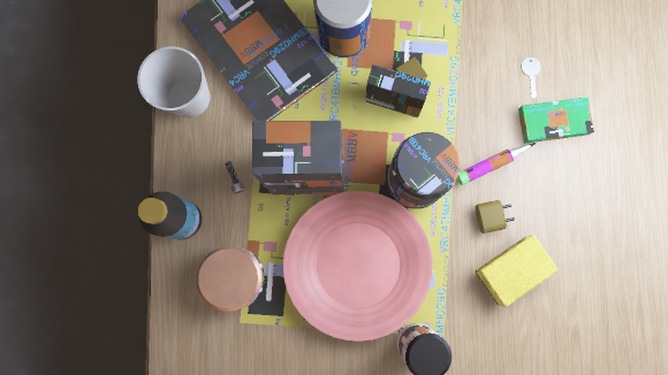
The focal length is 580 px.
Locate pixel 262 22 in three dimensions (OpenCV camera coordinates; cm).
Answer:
(-10.1, -23.3, 83.4)

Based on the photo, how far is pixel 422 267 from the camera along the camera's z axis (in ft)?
2.536

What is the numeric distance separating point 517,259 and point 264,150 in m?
0.363

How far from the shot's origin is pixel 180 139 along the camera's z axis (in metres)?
0.827

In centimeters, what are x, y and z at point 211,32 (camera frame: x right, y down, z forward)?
(-17.2, -21.7, 83.4)

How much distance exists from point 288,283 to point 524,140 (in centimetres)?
38.3

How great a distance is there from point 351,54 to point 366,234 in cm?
25.4

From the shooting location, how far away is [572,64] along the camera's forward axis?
824 millimetres

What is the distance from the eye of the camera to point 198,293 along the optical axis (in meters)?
0.795

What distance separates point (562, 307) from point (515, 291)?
8.6cm

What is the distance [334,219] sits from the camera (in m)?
0.793

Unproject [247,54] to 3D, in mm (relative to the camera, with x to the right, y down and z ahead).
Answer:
(-121, -186, 827)

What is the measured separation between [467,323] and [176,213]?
0.407 meters

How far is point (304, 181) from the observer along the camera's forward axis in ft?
2.267

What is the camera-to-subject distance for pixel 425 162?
2.214 feet

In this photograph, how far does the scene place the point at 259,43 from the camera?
82.9cm

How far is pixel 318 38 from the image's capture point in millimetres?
841
